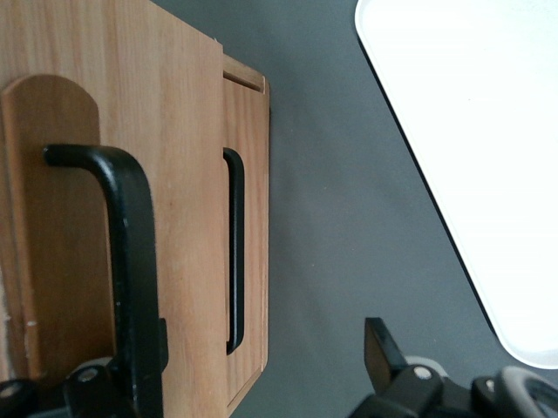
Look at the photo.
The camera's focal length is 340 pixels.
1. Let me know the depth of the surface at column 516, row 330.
12.1 inches.
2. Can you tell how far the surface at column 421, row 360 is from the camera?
14.4 inches.
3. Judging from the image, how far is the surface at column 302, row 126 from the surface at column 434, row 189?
5.8 inches.
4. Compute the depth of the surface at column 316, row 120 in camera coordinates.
13.9 inches.
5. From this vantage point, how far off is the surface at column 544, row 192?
11.3 inches.
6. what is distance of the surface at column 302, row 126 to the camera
14.2 inches.
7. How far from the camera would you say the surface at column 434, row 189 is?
12.4 inches.
